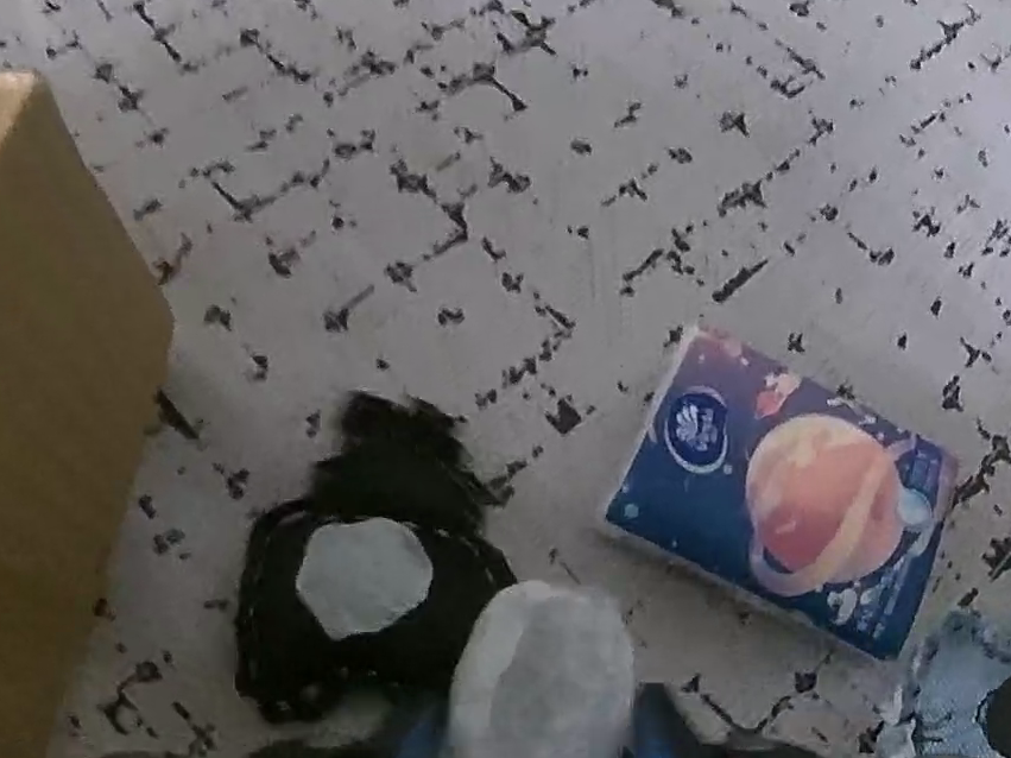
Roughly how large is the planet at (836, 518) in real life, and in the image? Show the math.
True size ≈ 3.7 cm
Endpoints: (808, 416), (853, 580)
Apparent size = √((853 − 808)² + (580 − 416)²) = 170 px
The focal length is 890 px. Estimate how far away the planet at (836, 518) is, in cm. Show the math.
Distance from the camera = focal length × true size / apparent size = 890 × 3.7 / 170 = 19.4 cm
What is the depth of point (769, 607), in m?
0.184
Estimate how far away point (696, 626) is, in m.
0.193
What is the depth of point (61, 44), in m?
0.223
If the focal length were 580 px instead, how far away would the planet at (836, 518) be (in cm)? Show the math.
Distance from the camera = focal length × true size / apparent size = 580 × 3.7 / 170 = 12.6 cm
